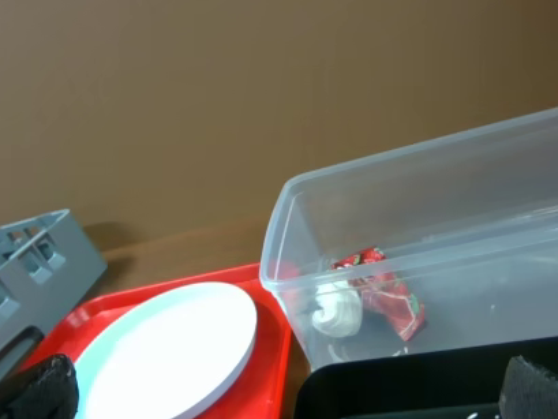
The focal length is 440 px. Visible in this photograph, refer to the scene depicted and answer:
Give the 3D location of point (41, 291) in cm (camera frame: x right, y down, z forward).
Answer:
(-28.8, 10.0, 54.0)

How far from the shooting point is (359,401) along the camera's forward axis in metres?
0.286

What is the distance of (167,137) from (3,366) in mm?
333

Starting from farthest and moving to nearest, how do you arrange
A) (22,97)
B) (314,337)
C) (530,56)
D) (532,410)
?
1. (22,97)
2. (530,56)
3. (314,337)
4. (532,410)

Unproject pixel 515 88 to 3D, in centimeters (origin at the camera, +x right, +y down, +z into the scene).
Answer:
(28.4, -14.6, 52.3)

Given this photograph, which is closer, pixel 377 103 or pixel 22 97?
pixel 377 103

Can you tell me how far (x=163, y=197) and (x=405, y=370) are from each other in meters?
0.477

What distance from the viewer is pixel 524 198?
0.411 m

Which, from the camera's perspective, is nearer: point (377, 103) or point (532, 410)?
point (532, 410)

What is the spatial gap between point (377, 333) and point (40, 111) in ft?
1.846

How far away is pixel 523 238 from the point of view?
0.788ft

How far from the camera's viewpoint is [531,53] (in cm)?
50.4

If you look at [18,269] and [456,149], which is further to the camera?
[18,269]

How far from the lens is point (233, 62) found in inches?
21.88

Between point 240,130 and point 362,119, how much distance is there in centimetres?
16.1

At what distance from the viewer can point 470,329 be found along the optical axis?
0.915 feet

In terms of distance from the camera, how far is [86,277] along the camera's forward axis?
24.29 inches

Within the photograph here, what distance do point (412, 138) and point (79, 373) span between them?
0.464 meters

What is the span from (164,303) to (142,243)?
24.2 cm

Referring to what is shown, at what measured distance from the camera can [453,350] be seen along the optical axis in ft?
0.853

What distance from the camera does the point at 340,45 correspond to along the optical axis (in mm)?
530

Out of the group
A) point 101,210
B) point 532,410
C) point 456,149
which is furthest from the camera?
point 101,210

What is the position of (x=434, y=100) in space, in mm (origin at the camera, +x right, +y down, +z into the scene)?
(192, -135, 542)
